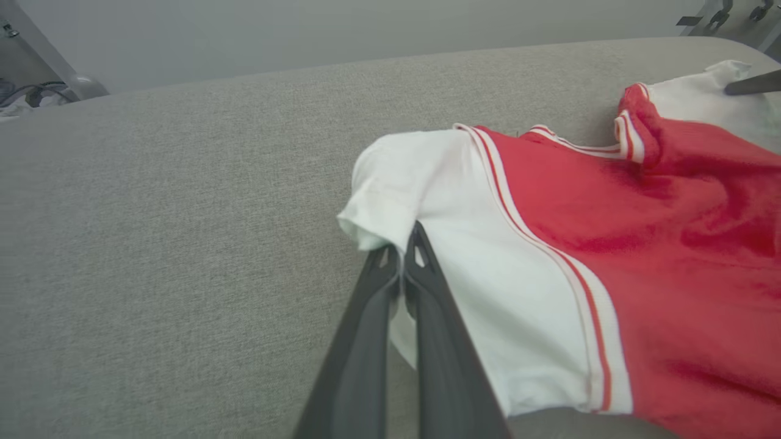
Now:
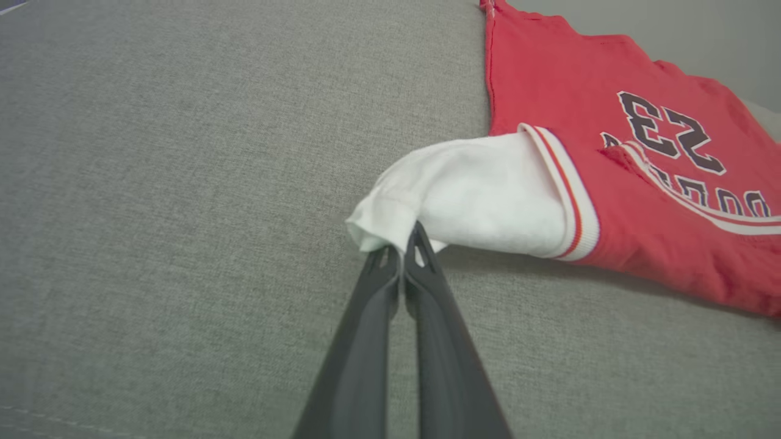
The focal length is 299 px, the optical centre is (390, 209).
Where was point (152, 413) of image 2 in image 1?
out of view
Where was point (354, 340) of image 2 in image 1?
on the gripper
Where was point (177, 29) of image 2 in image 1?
out of view
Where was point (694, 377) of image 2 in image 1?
out of view
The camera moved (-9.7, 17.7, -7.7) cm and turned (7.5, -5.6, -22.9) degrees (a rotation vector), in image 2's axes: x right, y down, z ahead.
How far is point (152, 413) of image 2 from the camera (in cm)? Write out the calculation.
Match in image 1: out of view, so can't triangulate
Estimated depth ≈ 10.3 cm
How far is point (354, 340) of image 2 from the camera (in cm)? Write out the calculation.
Match in image 1: it moves with the camera, so can't triangulate
Estimated depth ≈ 6.1 cm
